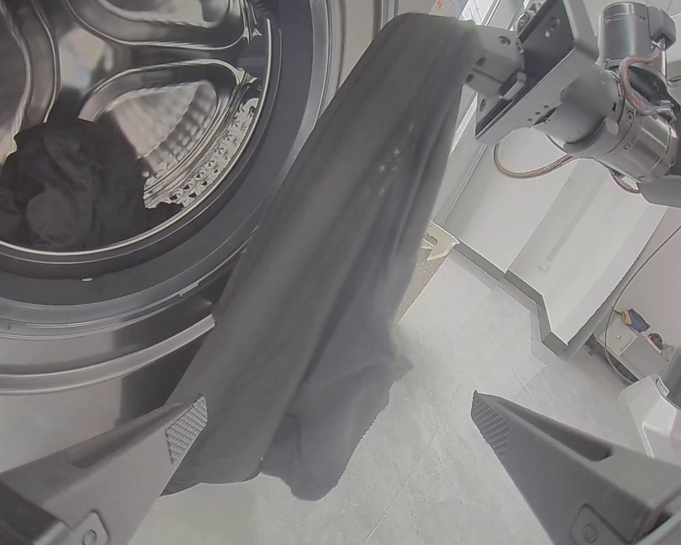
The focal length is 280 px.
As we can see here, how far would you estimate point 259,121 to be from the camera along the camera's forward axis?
252 mm

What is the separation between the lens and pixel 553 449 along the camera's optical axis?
5.5 cm

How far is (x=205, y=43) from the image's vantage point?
1.057 ft

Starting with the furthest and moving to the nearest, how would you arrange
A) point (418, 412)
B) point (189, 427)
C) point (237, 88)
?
point (418, 412) > point (237, 88) > point (189, 427)

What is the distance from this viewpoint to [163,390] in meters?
0.285

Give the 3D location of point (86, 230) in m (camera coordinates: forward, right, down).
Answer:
(0.215, -0.248, -0.038)

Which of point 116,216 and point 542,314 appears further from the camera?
point 542,314

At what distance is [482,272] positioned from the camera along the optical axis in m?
2.155

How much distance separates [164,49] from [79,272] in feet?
1.057

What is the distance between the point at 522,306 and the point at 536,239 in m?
0.634

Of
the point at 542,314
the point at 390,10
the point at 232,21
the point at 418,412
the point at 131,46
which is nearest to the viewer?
the point at 390,10

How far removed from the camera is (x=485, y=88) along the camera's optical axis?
0.138 meters

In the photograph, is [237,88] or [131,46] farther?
[237,88]

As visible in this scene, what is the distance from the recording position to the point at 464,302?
1.444 meters

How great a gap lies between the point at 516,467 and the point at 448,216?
7.702ft

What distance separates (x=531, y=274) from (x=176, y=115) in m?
2.694

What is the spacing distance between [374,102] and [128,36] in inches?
14.57

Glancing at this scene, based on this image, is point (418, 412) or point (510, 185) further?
point (510, 185)

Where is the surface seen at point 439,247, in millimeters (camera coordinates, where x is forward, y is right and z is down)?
(870, 313, -78)

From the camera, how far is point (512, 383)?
0.990m

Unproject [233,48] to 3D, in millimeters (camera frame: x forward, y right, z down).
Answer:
(358, -172, -361)

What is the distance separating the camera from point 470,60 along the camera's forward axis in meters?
0.112

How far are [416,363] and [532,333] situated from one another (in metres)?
1.193
